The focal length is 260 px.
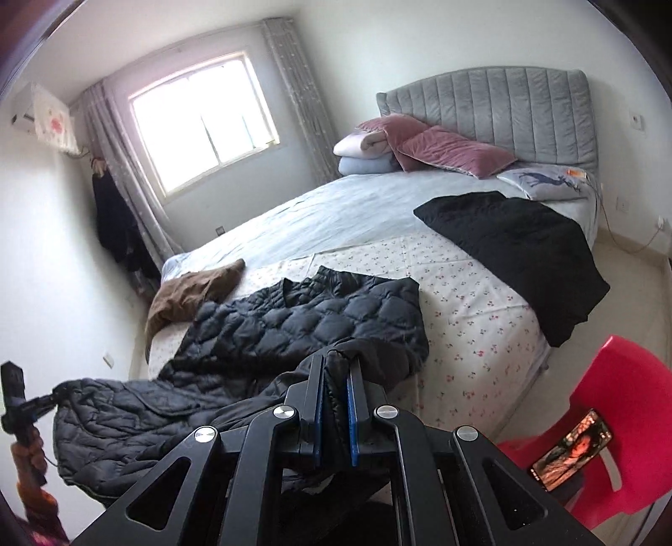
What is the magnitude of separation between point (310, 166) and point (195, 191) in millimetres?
1281

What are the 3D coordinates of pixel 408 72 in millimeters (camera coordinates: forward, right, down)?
(1413, 557, -1675)

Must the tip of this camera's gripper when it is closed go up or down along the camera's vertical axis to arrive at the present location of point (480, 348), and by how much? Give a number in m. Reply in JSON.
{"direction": "down", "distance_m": 0.059}

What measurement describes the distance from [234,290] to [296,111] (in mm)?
2433

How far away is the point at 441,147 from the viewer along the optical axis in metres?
1.27

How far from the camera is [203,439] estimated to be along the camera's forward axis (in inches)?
2.36

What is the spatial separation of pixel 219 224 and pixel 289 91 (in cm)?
165.3

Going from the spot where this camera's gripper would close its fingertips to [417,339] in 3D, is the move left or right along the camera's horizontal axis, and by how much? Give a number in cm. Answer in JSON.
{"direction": "right", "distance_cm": 11.9}

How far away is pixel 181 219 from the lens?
2.13 m

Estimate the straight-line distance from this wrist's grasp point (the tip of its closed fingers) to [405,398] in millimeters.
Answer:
255

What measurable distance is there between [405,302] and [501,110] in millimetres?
1461

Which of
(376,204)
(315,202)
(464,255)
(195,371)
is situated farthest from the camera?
(315,202)

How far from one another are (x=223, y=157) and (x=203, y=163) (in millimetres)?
221

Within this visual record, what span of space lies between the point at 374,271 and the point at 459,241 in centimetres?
23.8

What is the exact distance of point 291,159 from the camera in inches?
100.50

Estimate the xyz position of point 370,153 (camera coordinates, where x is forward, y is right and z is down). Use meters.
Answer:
(1.566, 0.229, -0.916)

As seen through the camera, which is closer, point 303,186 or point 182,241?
point 182,241

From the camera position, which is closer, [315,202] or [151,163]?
[315,202]

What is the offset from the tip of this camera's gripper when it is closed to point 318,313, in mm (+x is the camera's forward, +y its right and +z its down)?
(336, -33, 7)

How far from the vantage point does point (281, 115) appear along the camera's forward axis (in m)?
2.32

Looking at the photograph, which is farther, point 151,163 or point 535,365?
point 151,163

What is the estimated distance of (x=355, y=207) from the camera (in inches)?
45.41

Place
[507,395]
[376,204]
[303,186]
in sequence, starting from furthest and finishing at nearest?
[303,186] → [376,204] → [507,395]

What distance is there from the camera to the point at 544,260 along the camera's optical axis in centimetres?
40.9

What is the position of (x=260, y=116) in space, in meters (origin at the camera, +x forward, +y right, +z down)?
(2.276, -0.830, -1.891)

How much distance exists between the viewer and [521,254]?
444mm

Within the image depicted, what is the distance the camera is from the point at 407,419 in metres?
0.07
